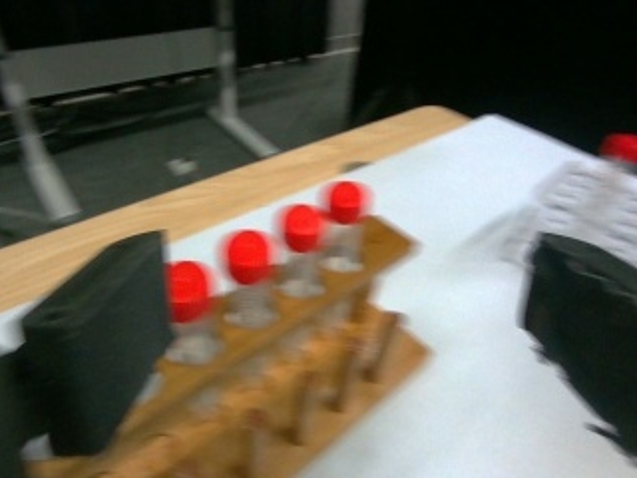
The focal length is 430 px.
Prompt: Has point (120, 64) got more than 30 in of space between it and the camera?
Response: yes

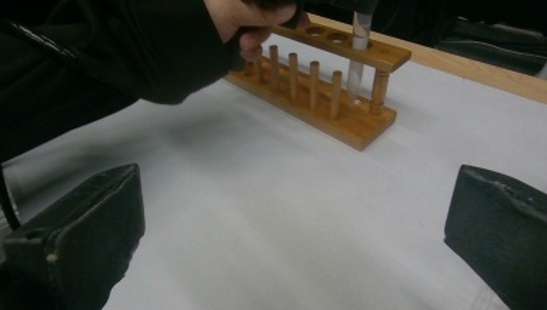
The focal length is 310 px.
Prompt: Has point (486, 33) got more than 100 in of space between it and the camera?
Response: no

